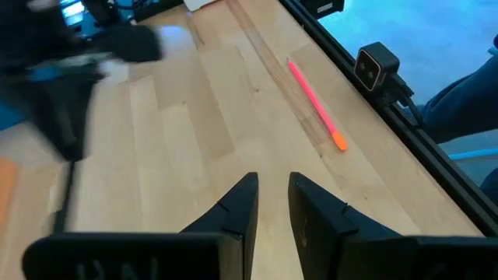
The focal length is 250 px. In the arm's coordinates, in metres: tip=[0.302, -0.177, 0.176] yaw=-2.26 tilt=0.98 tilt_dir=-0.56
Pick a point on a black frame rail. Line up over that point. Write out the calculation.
Black frame rail: at (475, 203)
Spot straight below the gripper: (295, 263)
Error right in the picture: about 0.184 m
Error up in the picture: about 0.048 m
Picture right, in the arm's axes = (cos(yaw), sin(yaw)) = (cos(-2.26), sin(-2.26)) = (-0.636, -0.772)
Picture up, in the arm's axes = (-sin(yaw), cos(yaw)) = (0.772, -0.636)
Move = error right * picture right + error up * picture up = 0.184 * (-0.636, -0.772) + 0.048 * (0.772, -0.636) = (-0.080, -0.173) m
New position = tip + move = (0.302, -0.177) + (-0.080, -0.173) = (0.222, -0.350) m
Distance to move = sqrt((-0.080)^2 + (-0.173)^2) = 0.191 m
Lined up before the move (within 0.02 m)? 0.191 >= 0.02, so no
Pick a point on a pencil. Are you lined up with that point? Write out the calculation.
Pencil: at (339, 141)
Spot straight below the gripper: (295, 263)
Error right in the picture: about 0.068 m
Error up in the picture: about 0.134 m
Picture right, in the arm's axes = (cos(yaw), sin(yaw)) = (cos(-2.26), sin(-2.26)) = (-0.636, -0.772)
Picture up, in the arm's axes = (-sin(yaw), cos(yaw)) = (0.772, -0.636)
Move = error right * picture right + error up * picture up = 0.068 * (-0.636, -0.772) + 0.134 * (0.772, -0.636) = (0.060, -0.138) m
New position = tip + move = (0.302, -0.177) + (0.060, -0.138) = (0.362, -0.315) m
Distance to move = sqrt(0.060^2 + (-0.138)^2) = 0.150 m
Lined up (within 0.02 m)? 0.150 >= 0.02, so no
